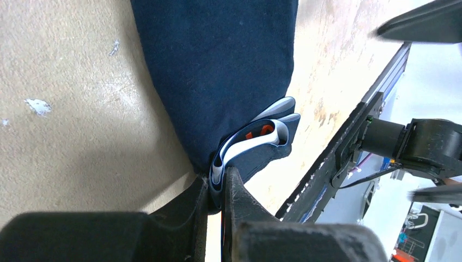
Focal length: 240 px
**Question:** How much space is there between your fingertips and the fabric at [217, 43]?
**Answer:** 7.6 cm

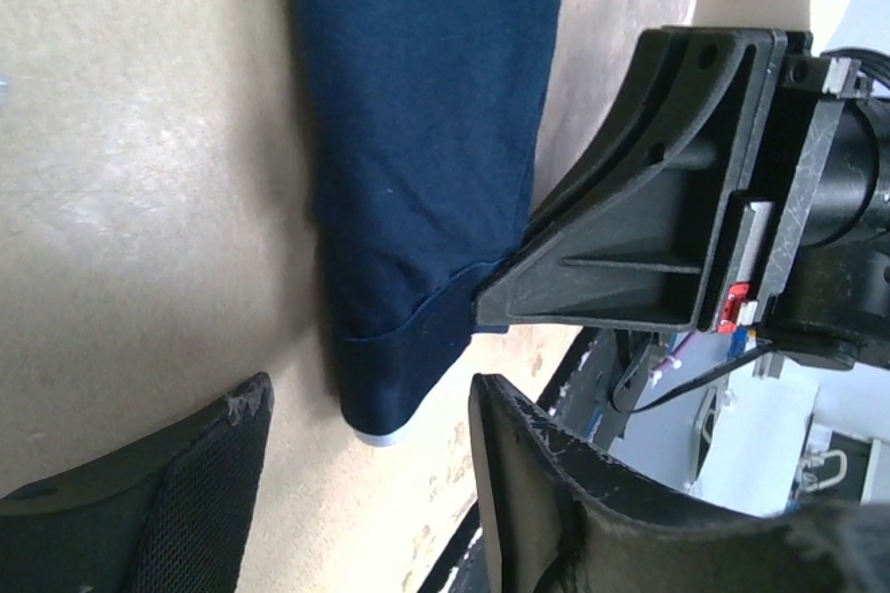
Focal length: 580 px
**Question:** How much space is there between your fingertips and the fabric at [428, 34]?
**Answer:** 8.7 cm

